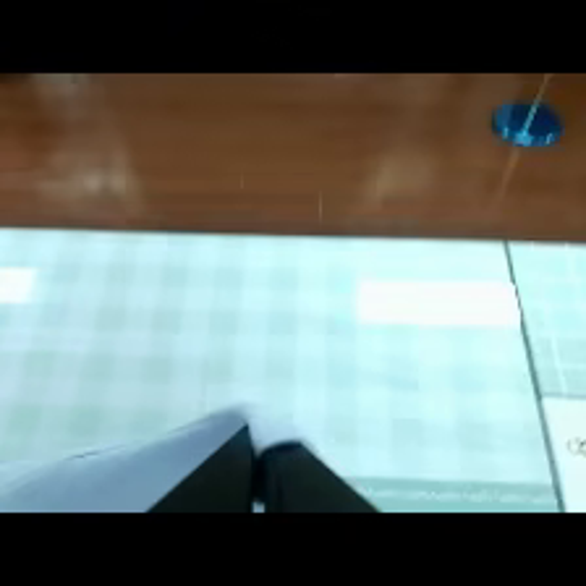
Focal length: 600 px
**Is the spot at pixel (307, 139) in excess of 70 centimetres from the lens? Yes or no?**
yes

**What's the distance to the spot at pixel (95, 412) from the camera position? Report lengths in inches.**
approximately 29.2 inches

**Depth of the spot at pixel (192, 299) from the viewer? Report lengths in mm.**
approximately 830 millimetres

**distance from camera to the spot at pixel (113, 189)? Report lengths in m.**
approximately 0.947 metres

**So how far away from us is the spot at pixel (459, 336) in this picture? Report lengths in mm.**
approximately 794 millimetres

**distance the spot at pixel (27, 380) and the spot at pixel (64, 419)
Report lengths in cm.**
approximately 7.8 centimetres

